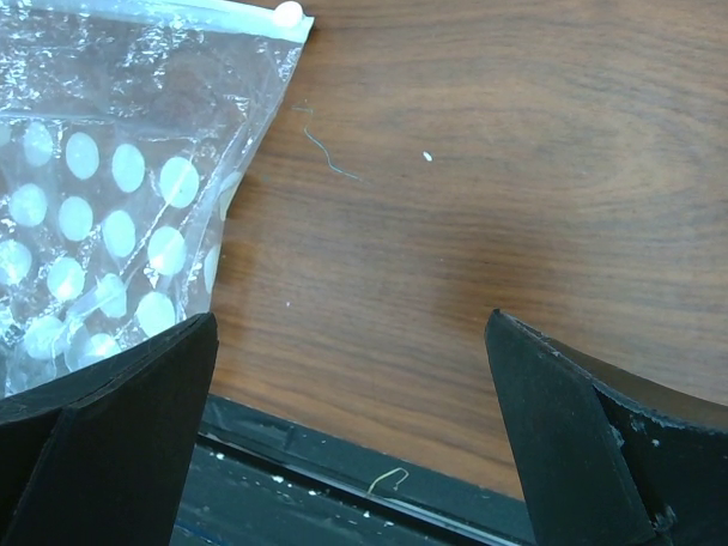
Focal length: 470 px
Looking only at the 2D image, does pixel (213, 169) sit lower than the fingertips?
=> No
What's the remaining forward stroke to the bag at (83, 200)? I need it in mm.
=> 146mm
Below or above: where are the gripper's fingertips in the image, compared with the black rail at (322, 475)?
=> Above
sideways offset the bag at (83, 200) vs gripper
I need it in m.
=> Left: 0.176m
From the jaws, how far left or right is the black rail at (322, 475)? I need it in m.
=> Left: 0.017m
